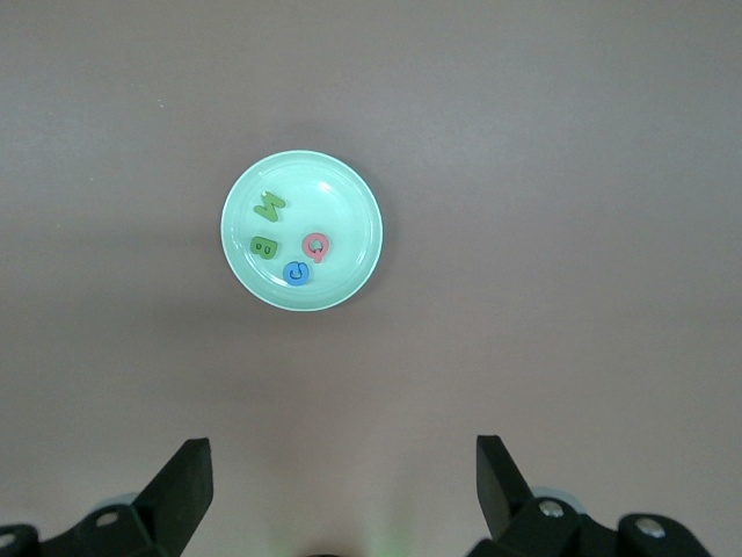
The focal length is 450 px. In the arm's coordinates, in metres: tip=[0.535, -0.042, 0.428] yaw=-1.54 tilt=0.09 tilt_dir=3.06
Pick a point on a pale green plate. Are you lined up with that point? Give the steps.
Pale green plate: at (299, 217)
Where the gripper would land: (365, 259)
Gap right in the picture ≈ -0.083 m
Gap up in the picture ≈ 0.054 m
Picture right, in the arm's axes = (cos(yaw), sin(yaw)) = (cos(-1.54), sin(-1.54)) = (0.031, -1.000)
Picture up, in the arm's axes = (-sin(yaw), cos(yaw)) = (1.000, 0.031)
Move = gap right * picture right + gap up * picture up = -0.083 * (0.031, -1.000) + 0.054 * (1.000, 0.031) = (0.051, 0.085) m
Goal = tip + move = (0.535, -0.042) + (0.051, 0.085) = (0.586, 0.043) m
Length of the move = sqrt(0.051^2 + 0.085^2) = 0.099 m
Lined up (within 0.02 m)? 0.099 >= 0.02, so no
